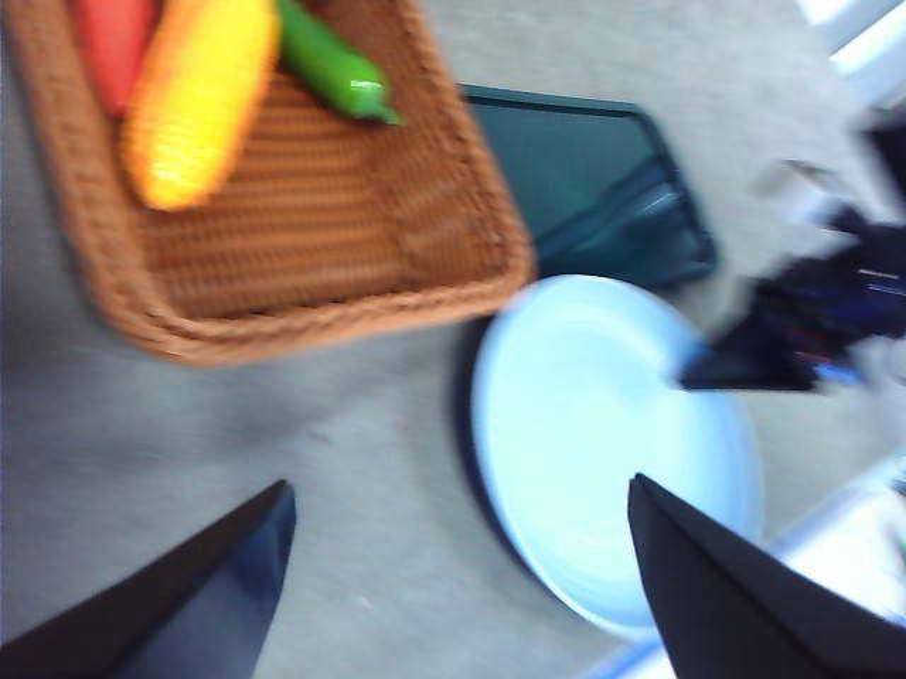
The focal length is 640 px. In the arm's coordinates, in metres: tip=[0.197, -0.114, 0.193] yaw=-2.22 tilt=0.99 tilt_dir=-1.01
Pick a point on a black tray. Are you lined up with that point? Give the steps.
Black tray: at (588, 191)
Going straight down, the gripper lands at: (253, 617)
Error right in the image ≈ 0.192 m
Error up in the image ≈ 0.306 m
Image right, in the arm's axes = (cos(yaw), sin(yaw)) = (cos(-2.22), sin(-2.22)) = (-0.605, -0.797)
Image up, in the arm's axes = (-sin(yaw), cos(yaw)) = (0.797, -0.605)
Move = error right × image right + error up × image up = 0.192 × (-0.605, -0.797) + 0.306 × (0.797, -0.605) = (0.128, -0.338) m
Goal = tip + move = (0.197, -0.114) + (0.128, -0.338) = (0.325, -0.452) m
Length of the move = √(0.128² + (-0.338)²) = 0.361 m
Lined up (within 0.02 m)? 0.361 ≥ 0.02, so no
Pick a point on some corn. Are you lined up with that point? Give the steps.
Corn: at (200, 92)
Going straight down, the gripper lands at: (253, 617)
Error right in the image ≈ -0.070 m
Error up in the image ≈ 0.192 m
Image right, in the arm's axes = (cos(yaw), sin(yaw)) = (cos(-2.22), sin(-2.22)) = (-0.605, -0.797)
Image up, in the arm's axes = (-sin(yaw), cos(yaw)) = (0.797, -0.605)
Move = error right × image right + error up × image up = -0.070 × (-0.605, -0.797) + 0.192 × (0.797, -0.605) = (0.195, -0.060) m
Goal = tip + move = (0.197, -0.114) + (0.195, -0.060) = (0.392, -0.174) m
Length of the move = √(0.195² + (-0.060)²) = 0.204 m
Lined up (within 0.02 m)? 0.204 ≥ 0.02, so no
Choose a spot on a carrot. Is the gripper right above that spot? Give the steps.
Carrot: at (115, 43)
Going straight down, the gripper lands at: (253, 617)
Error right in the image ≈ -0.110 m
Error up in the image ≈ 0.219 m
Image right, in the arm's axes = (cos(yaw), sin(yaw)) = (cos(-2.22), sin(-2.22)) = (-0.605, -0.797)
Image up, in the arm's axes = (-sin(yaw), cos(yaw)) = (0.797, -0.605)
Move = error right × image right + error up × image up = -0.110 × (-0.605, -0.797) + 0.219 × (0.797, -0.605) = (0.241, -0.045) m
Goal = tip + move = (0.197, -0.114) + (0.241, -0.045) = (0.438, -0.159) m
Length of the move = √(0.241² + (-0.045)²) = 0.245 m
Lined up (within 0.02 m)? 0.245 ≥ 0.02, so no
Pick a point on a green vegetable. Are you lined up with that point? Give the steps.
Green vegetable: at (333, 64)
Going straight down, the gripper lands at: (253, 617)
Error right in the image ≈ -0.016 m, ignoring height (the point only appears right of the landing spot because of the viewpoint)
Error up in the image ≈ 0.263 m
Image right, in the arm's axes = (cos(yaw), sin(yaw)) = (cos(-2.22), sin(-2.22)) = (-0.605, -0.797)
Image up, in the arm's axes = (-sin(yaw), cos(yaw)) = (0.797, -0.605)
Move = error right × image right + error up × image up = -0.016 × (-0.605, -0.797) + 0.263 × (0.797, -0.605) = (0.219, -0.146) m
Goal = tip + move = (0.197, -0.114) + (0.219, -0.146) = (0.416, -0.260) m
Length of the move = √(0.219² + (-0.146)²) = 0.263 m
Lined up (within 0.02 m)? 0.263 ≥ 0.02, so no
